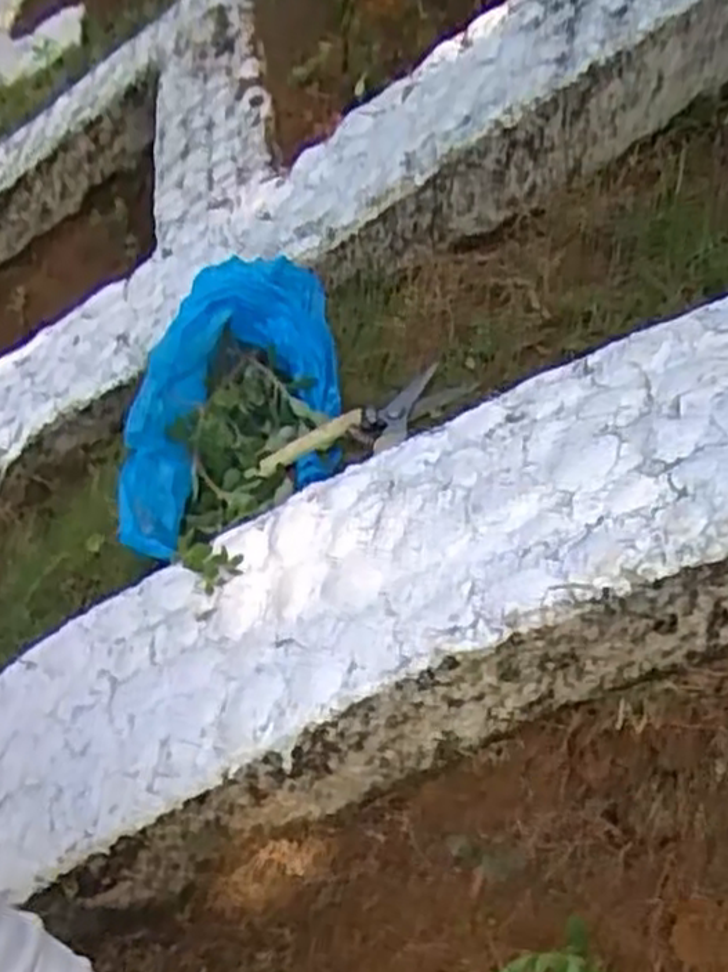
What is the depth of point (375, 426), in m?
0.721
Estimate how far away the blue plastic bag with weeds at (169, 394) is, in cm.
68.6
